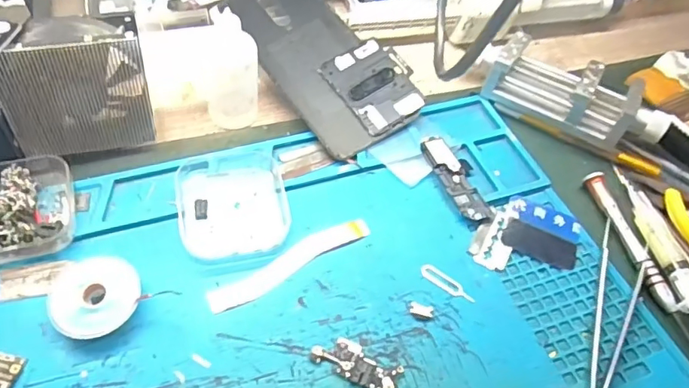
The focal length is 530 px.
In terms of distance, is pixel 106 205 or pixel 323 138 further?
pixel 323 138

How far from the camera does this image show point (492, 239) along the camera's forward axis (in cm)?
32.8

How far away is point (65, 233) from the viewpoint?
287mm

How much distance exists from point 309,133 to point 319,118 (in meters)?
0.013

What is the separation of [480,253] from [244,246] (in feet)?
0.458

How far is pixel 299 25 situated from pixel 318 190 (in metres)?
0.137

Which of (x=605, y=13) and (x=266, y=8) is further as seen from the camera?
(x=605, y=13)

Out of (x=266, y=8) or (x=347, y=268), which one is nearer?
(x=347, y=268)

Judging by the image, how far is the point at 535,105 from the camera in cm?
38.8

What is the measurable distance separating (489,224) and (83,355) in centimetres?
24.1

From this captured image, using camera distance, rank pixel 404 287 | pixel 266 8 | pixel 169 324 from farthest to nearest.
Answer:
pixel 266 8
pixel 404 287
pixel 169 324

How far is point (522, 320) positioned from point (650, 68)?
0.855 ft

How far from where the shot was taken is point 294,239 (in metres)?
0.310

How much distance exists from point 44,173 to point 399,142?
0.746ft

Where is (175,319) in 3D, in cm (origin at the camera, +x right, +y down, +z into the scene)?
(-9.0, 6.7, 27.3)

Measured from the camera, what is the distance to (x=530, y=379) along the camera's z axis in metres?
0.280

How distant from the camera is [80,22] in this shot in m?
0.278

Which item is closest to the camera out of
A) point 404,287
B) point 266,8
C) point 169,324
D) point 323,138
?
point 169,324

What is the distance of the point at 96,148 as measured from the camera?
0.331 meters

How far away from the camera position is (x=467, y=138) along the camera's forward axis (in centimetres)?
37.2

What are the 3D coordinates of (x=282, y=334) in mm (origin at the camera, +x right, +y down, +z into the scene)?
(-33, 74, 276)

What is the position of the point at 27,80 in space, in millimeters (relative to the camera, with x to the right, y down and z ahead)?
(-172, -62, 272)

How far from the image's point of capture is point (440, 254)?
31.7 centimetres
